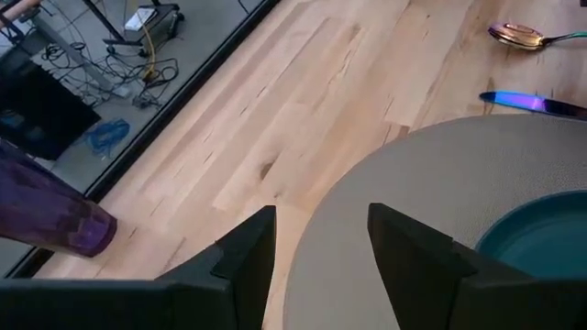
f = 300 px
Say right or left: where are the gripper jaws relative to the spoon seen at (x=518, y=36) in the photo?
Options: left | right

left

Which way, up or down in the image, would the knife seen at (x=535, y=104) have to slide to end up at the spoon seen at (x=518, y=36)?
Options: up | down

up

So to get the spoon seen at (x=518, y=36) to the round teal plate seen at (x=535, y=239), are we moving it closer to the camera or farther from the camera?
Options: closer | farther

closer

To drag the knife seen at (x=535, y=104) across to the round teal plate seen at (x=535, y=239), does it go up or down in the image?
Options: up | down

down

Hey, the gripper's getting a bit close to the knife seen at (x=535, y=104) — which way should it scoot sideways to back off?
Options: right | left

left

